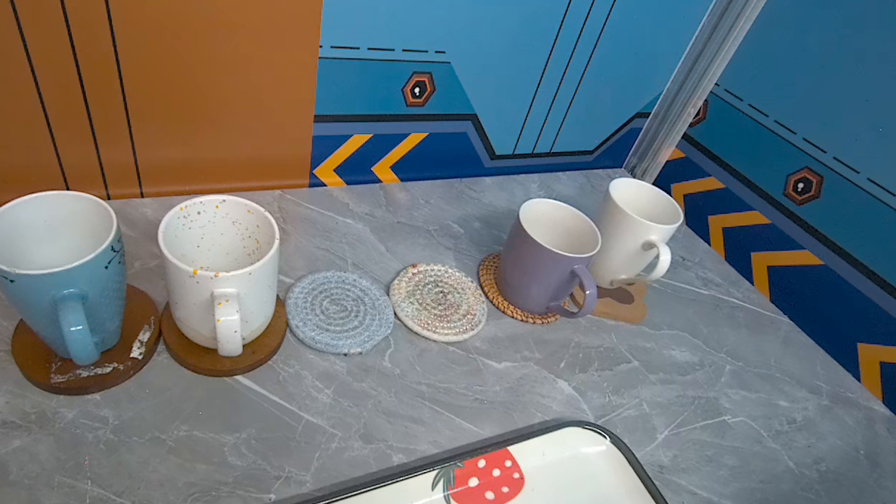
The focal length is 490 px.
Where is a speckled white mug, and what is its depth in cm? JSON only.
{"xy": [221, 236], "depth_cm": 42.8}
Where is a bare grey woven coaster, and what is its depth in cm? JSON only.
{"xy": [437, 299], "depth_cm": 52.0}
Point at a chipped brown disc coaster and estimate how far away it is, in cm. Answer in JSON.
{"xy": [119, 371], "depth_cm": 39.3}
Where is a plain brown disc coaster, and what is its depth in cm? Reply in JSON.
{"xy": [196, 357], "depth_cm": 41.3}
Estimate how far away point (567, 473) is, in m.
0.41
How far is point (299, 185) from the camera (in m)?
0.65
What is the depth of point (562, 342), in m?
0.52
